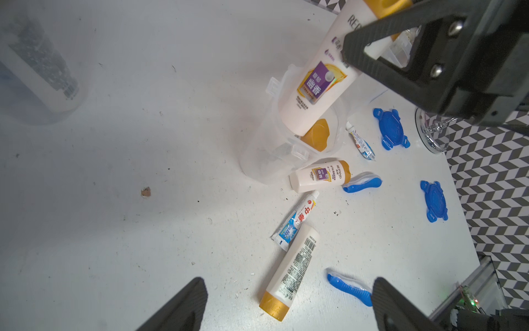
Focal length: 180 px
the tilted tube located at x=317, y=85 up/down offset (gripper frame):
3 in up.
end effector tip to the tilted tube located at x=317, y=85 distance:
5 in.
